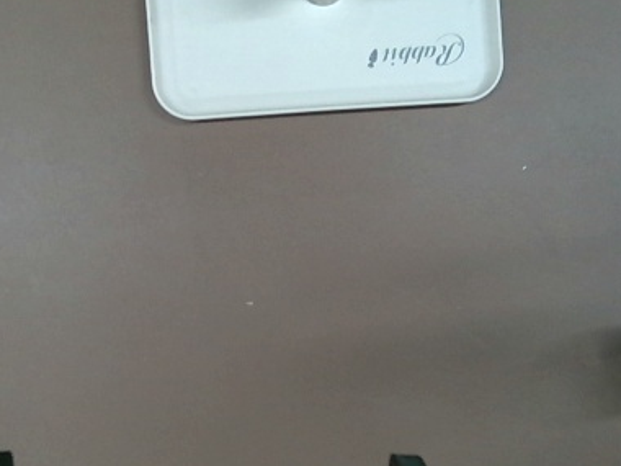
If you stretched a string from pixel 250,66 straight to pixel 139,156, how long would it be, in centimeters? -> Straight line: 12.5 cm.
Please tell me the depth of pixel 533,82 as seen from the camera. Give it in centimeters. -> 59.6 cm or so.
Please report the distance between the lens and pixel 13,40. Give it in centimeters. -> It's 52.7 cm away.
